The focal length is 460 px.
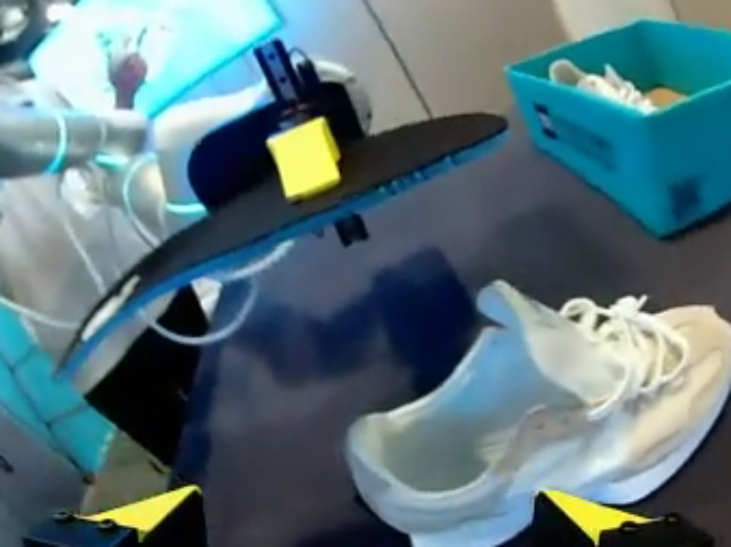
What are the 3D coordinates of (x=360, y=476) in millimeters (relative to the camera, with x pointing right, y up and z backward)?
(-3, -118, -247)

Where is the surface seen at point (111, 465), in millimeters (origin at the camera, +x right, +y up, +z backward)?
(-1379, -991, -2013)

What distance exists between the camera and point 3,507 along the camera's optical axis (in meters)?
0.504

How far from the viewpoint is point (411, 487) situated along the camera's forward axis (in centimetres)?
26.2

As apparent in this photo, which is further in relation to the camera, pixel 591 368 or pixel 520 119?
pixel 520 119

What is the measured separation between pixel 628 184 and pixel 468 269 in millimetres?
216

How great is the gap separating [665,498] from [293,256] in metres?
0.715

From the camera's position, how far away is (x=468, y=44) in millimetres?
1646

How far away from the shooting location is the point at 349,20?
168.1 centimetres

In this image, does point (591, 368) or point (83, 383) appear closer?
point (591, 368)

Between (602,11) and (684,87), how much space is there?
3.826 ft

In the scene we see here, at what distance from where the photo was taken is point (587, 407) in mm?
217

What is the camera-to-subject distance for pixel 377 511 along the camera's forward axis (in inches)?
10.27

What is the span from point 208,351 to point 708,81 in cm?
92.5

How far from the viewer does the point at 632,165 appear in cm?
40.6

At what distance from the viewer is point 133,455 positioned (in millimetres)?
1989

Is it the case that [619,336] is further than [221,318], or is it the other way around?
[221,318]

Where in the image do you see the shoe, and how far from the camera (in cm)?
[556,405], 21.5 cm
